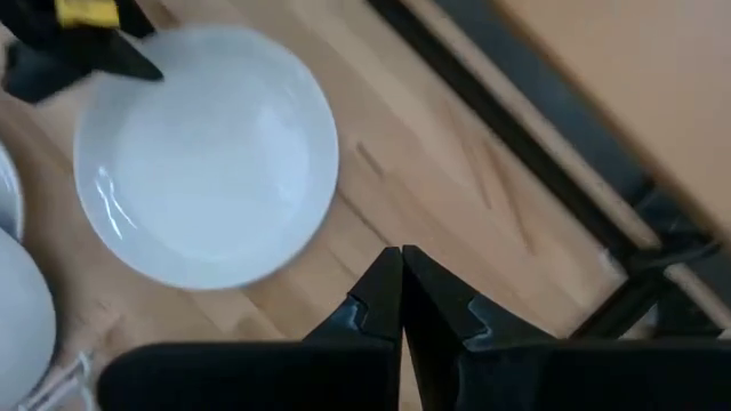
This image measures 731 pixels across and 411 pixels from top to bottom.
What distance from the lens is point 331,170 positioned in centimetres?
33.4

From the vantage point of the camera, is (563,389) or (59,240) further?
(59,240)

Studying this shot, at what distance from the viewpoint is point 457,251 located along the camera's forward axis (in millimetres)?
340

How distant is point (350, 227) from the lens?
34.1cm

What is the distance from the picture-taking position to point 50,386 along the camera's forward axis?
334 millimetres

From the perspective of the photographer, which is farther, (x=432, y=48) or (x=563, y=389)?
(x=432, y=48)

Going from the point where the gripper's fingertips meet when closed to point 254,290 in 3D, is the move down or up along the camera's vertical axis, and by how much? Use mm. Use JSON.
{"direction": "down", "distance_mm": 60}

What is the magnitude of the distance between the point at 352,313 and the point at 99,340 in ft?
1.234

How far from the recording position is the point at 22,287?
322 millimetres

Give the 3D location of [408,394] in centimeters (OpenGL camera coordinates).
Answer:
(3.9, -17.1, -33.4)

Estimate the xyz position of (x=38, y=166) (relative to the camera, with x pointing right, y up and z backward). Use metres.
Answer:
(-0.304, 0.036, -0.342)

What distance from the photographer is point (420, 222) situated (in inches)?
13.42

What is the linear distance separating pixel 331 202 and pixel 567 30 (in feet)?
0.910

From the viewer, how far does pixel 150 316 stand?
1.107 feet

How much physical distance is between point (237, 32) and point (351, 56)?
0.358 feet

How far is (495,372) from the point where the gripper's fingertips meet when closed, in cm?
6.3

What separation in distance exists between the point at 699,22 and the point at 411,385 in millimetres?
435

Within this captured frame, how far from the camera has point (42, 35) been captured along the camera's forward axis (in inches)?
8.16

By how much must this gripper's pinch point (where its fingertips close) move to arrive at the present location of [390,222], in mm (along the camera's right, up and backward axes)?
(12, 3, -232)

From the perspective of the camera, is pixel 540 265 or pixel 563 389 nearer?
pixel 563 389

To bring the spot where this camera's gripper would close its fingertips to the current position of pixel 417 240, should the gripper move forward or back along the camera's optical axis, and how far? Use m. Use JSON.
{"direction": "forward", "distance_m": 0.231}

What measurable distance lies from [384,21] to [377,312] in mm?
339

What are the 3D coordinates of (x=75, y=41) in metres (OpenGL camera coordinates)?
(-0.174, 0.098, -0.221)

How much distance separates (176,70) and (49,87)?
12.5 cm

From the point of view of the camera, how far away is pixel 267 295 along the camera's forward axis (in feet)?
1.111
